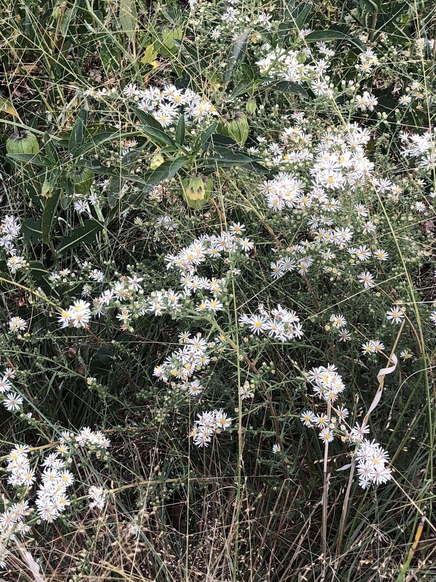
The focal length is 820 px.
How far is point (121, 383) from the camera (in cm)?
77.9
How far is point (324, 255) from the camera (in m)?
0.675
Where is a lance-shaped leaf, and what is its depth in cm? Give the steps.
Location: (49, 215)
Edges: (43, 241), (56, 188)
Size in pixels = sqrt((56 - 43)**2 + (241 - 188)**2) = 55 px
True size ~ 4.8 cm
Depth = focal length * true size / size in pixels = 820 * 4.8 / 55 = 71.6 cm
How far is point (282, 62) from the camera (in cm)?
72.1
